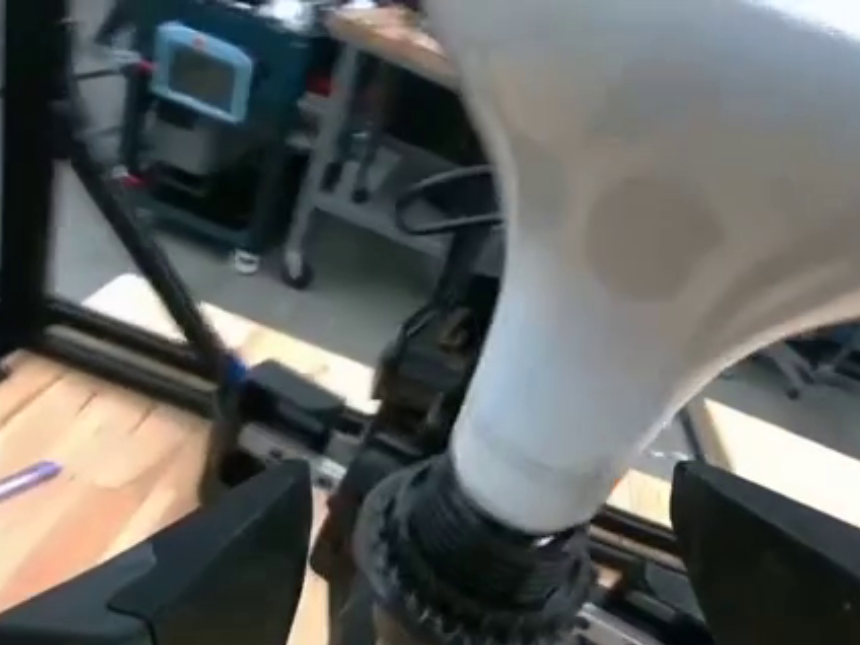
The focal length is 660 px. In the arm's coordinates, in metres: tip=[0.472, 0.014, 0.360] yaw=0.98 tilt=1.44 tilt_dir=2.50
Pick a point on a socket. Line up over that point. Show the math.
Socket: pixel (457, 579)
Where the gripper would land: (495, 479)
Gap right in the image ~ 0.005 m, after correcting for the viewing angle (in raw pixels, the point is left of the landing spot)
Gap up in the image ~ 0.008 m, after correcting for the viewing angle (in raw pixels, the point is below the landing spot)
Image right, in the arm's axes = (cos(yaw), sin(yaw)) = (cos(0.98), sin(0.98)) = (0.557, 0.830)
Image up, in the arm's axes = (-sin(yaw), cos(yaw)) = (-0.830, 0.557)
Move = gap right * image right + gap up * image up = 0.005 * (0.557, 0.830) + 0.008 * (-0.830, 0.557) = (-0.004, 0.009) m
New position = tip + move = (0.472, 0.014) + (-0.004, 0.009) = (0.468, 0.023) m
Distance to move = sqrt((-0.004)**2 + 0.009**2) = 0.010 m
Already lined up (within 0.02 m)? 0.010 < 0.02, so yes
